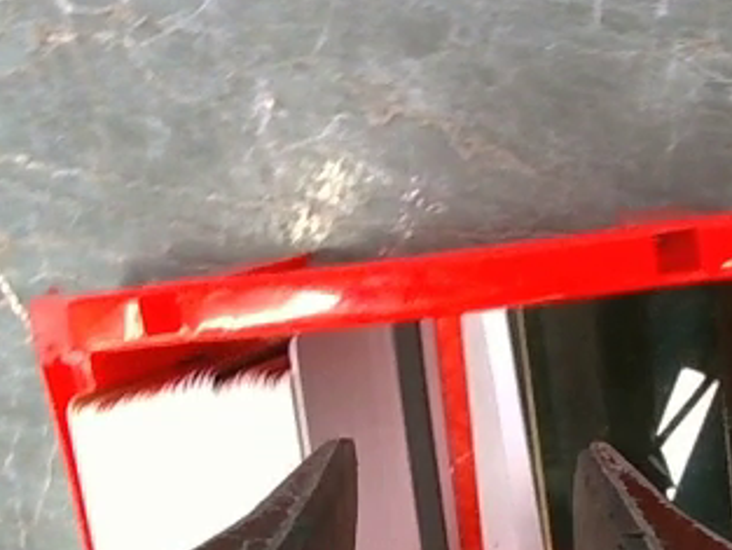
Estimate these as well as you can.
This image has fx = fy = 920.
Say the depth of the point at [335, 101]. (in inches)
9.2 inches
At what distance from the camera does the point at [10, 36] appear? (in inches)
9.9 inches
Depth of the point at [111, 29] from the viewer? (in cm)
24.6 centimetres
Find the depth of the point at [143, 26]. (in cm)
24.4 centimetres
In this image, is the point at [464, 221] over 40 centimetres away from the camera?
No
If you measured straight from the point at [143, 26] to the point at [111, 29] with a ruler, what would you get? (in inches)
0.3 inches
